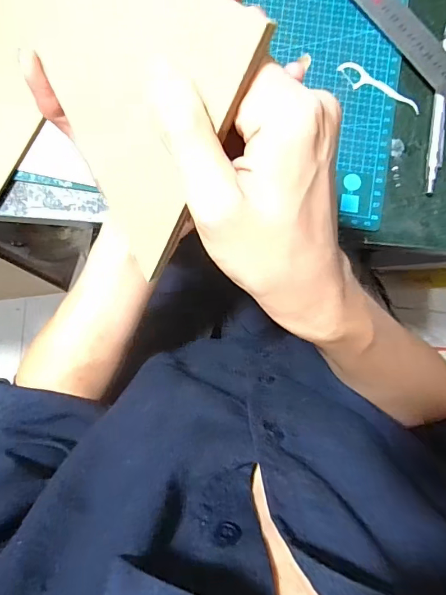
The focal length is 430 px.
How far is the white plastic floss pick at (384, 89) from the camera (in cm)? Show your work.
Edge pixels: (339, 64), (416, 115)
True size ≈ 7.3 cm
Size in pixels = √((416 − 339)² + (115 − 64)²) = 92 px
Depth = focal length × true size / size in pixels = 430 × 7.3 / 92 = 34.1 cm
